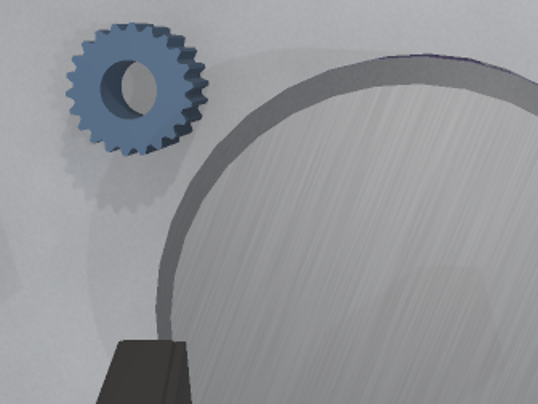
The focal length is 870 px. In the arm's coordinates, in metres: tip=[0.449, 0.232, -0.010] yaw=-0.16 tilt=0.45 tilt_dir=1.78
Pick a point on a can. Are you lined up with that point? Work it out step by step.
Can: pixel (418, 246)
Where the gripper would land: (414, 309)
Gap right in the image ≈ 0.001 m
Gap up in the image ≈ 0.009 m
Image right, in the arm's axes = (cos(yaw), sin(yaw)) = (cos(-0.16), sin(-0.16)) = (0.987, -0.159)
Image up, in the arm's axes = (-sin(yaw), cos(yaw)) = (0.159, 0.987)
Move = gap right × image right + gap up × image up = 0.001 × (0.987, -0.159) + 0.009 × (0.159, 0.987) = (0.002, 0.009) m
Goal = tip + move = (0.449, 0.232) + (0.002, 0.009) = (0.451, 0.241) m
Distance to move = √(0.002² + 0.009²) = 0.009 m
Lined up (within 0.02 m)? 0.009 < 0.02, so yes
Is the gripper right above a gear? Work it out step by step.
Gear: pixel (108, 95)
Where the gripper would land: (414, 309)
Gap right in the image ≈ -0.061 m
Gap up in the image ≈ 0.030 m
Image right, in the arm's axes = (cos(yaw), sin(yaw)) = (cos(-0.16), sin(-0.16)) = (0.987, -0.159)
Image up, in the arm's axes = (-sin(yaw), cos(yaw)) = (0.159, 0.987)
Move = gap right × image right + gap up × image up = -0.061 × (0.987, -0.159) + 0.030 × (0.159, 0.987) = (-0.055, 0.039) m
Goal = tip + move = (0.449, 0.232) + (-0.055, 0.039) = (0.394, 0.271) m
Distance to move = √((-0.055)² + 0.039²) = 0.067 m
Lined up (within 0.02 m)? 0.067 ≥ 0.02, so no
